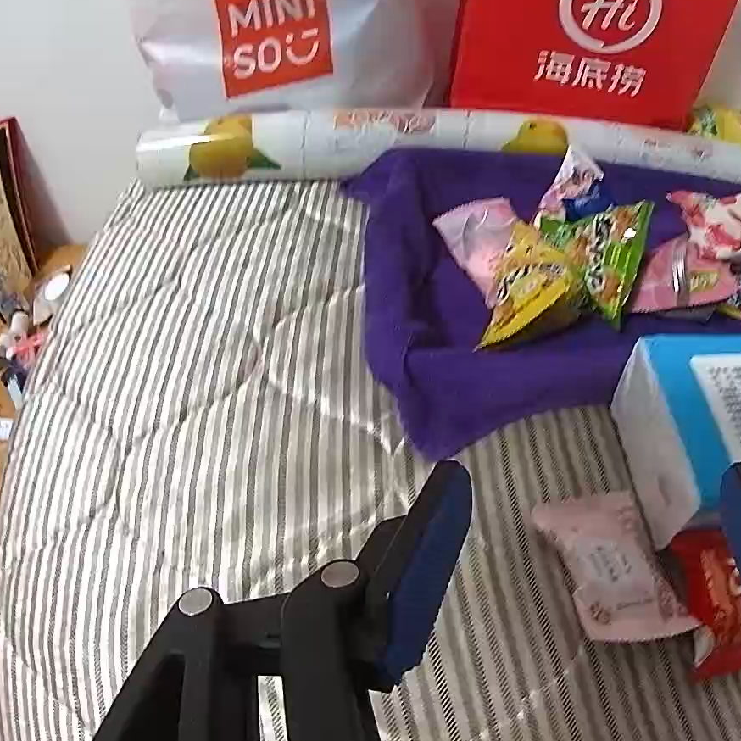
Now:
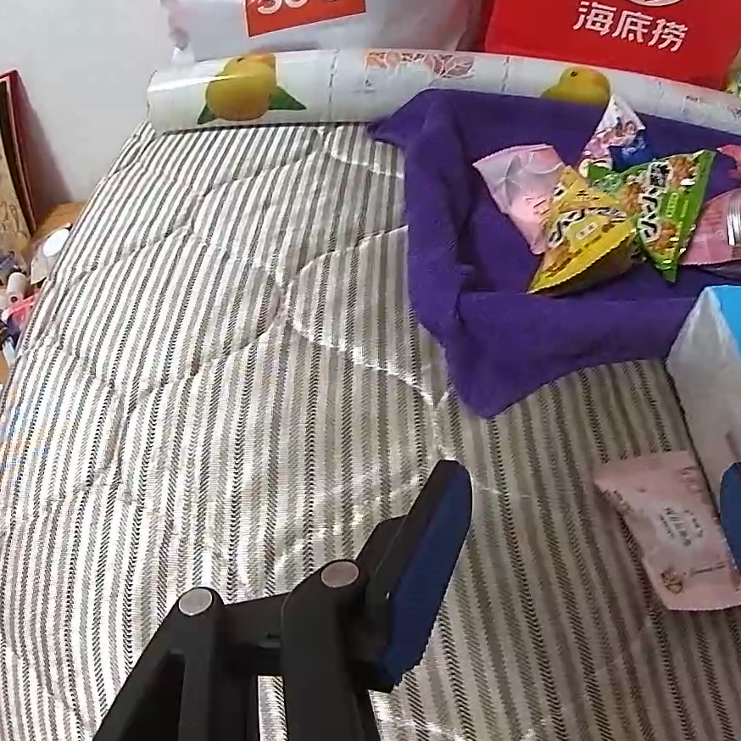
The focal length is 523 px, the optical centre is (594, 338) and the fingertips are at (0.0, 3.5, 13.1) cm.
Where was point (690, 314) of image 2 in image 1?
[627, 364]
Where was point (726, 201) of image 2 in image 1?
[671, 249]
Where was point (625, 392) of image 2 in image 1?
[569, 437]
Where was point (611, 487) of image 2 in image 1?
[547, 527]
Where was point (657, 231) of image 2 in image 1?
[603, 282]
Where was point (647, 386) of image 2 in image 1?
[591, 430]
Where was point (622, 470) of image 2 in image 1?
[560, 511]
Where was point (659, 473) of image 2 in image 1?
[595, 513]
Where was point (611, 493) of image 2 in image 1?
[547, 532]
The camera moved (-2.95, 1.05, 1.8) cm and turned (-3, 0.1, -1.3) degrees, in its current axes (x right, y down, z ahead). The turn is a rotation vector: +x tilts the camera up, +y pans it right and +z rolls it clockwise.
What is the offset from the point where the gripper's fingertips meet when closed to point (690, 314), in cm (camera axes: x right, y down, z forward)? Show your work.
In image 1: (627, 364)
Lens distortion: small
With the camera's turn undone = (627, 364) rotated by (3, -0.1, 1.3) degrees = (626, 337)
Parallax in x = 626 - 690 = -64 px
Pixels from centre = 626 - 594 = 32 px
Depth = (focal length * move right - pixels from centre * move ahead) / parallax = (523 * (-2.95) - 32 * 1.8) / (-64) = (-1542.85 - 57.6) / (-64) = -1600.45 / (-64) = 25.0 cm
Right of the camera = (x - centre x) * depth / focal length = (690 - 594) * 25.0 / 523 = 4.6 cm
Down from the camera = (y - centre y) * depth / focal length = (314 - 338) * 25.0 / 523 = -1.1 cm
Offset = (right, down, depth) - fingertips = (4.6, -1.1, 25.0) - (0.0, 3.5, 13.1) = (4.6, -4.6, 11.9) cm
If I closed now, would that point be between the fingertips? no
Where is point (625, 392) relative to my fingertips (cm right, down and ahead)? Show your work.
In image 1: (569, 437)
Lens distortion: small
With the camera's turn undone = (569, 437) rotated by (3, -0.1, 1.3) degrees = (566, 408)
Parallax in x = 566 - 625 = -59 px
Pixels from centre = 566 - 594 = -28 px
Depth = (focal length * move right - pixels from centre * move ahead) / parallax = (523 * (-2.95) - (-28) * 1.8) / (-59) = (-1542.85 - (-50.4)) / (-59) = -1492.45 / (-59) = 25.3 cm
Right of the camera = (x - centre x) * depth / focal length = (625 - 594) * 25.3 / 523 = 1.5 cm
Down from the camera = (y - centre y) * depth / focal length = (392 - 338) * 25.3 / 523 = 2.6 cm
Offset = (right, down, depth) - fingertips = (1.5, 2.6, 25.3) - (0.0, 3.5, 13.1) = (1.5, -0.9, 12.2) cm
If I closed now, would that point be between the fingertips? no
